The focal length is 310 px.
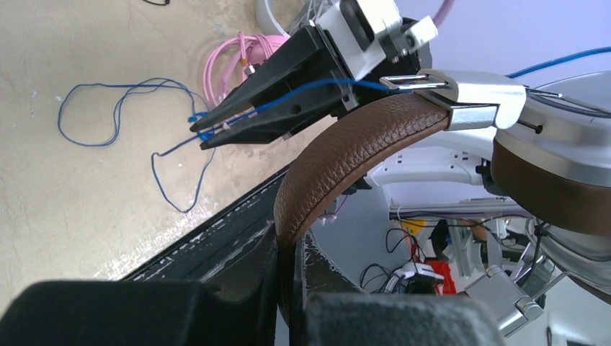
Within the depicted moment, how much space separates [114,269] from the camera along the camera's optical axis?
0.395 meters

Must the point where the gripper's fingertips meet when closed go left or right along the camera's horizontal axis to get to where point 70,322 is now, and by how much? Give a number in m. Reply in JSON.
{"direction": "left", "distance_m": 0.016}

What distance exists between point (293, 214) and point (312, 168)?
0.018 meters

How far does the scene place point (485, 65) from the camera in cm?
67.5

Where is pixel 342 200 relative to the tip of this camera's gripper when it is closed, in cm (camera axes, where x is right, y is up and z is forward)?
(8.8, -3.4, 61.9)

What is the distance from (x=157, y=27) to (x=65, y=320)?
1.755 ft

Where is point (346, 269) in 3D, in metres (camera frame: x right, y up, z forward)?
(0.088, -0.229, 0.754)

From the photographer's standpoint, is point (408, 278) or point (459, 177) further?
point (408, 278)

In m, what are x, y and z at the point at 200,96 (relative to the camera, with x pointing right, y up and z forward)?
(-0.180, 0.131, 0.509)

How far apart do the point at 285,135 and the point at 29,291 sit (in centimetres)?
28.2

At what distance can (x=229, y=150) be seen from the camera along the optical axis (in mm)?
542

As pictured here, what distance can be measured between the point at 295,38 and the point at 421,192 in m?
0.738

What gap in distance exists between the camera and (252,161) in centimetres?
57.9

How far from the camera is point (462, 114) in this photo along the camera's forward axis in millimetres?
101

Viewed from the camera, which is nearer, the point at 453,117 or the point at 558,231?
the point at 453,117

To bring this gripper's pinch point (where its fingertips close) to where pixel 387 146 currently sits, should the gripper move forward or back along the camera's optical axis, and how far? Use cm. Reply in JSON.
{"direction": "back", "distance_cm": 4.6}

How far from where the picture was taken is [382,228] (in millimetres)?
900

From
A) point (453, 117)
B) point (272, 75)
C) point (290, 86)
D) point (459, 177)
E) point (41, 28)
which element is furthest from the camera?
point (459, 177)

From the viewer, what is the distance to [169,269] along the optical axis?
44.3 centimetres

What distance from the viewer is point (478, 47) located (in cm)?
66.8

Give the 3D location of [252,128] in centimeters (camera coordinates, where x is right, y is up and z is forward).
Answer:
(-4.7, 3.9, 25.5)

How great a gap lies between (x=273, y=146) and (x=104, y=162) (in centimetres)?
30.1

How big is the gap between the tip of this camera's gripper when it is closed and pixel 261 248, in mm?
43

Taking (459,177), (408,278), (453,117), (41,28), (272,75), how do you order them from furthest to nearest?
1. (408,278)
2. (459,177)
3. (41,28)
4. (272,75)
5. (453,117)

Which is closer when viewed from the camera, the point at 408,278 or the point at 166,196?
the point at 166,196

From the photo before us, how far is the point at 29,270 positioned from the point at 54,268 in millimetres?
21

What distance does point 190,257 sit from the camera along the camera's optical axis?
468mm
